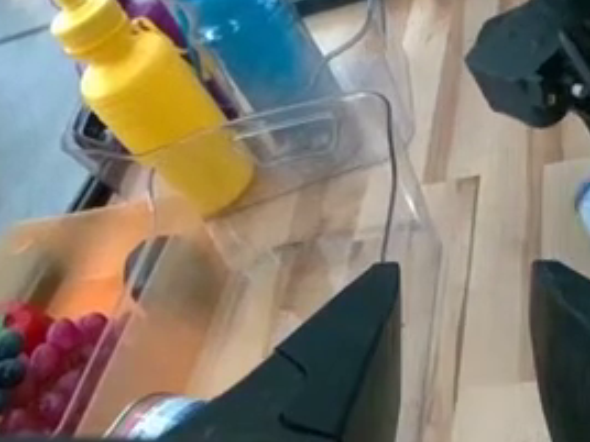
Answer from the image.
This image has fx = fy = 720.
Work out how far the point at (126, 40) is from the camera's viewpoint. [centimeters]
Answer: approx. 50.4 centimeters
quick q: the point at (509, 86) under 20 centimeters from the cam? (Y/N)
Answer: N
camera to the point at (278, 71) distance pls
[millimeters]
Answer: approx. 508 millimeters
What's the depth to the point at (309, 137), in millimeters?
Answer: approx. 545 millimeters
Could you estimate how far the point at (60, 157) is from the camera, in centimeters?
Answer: approx. 291.4 centimeters
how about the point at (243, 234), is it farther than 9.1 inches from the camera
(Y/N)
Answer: Y
